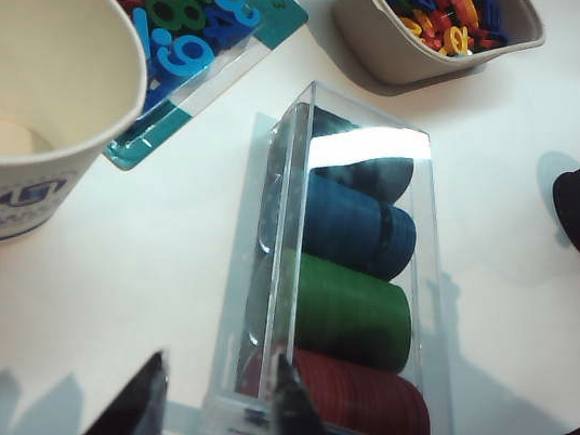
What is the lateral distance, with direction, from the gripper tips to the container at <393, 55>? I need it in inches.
Approximately 3.4 inches to the right.
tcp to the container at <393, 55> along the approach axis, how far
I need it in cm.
Roughly 24.1 centimetres ahead of the tips.
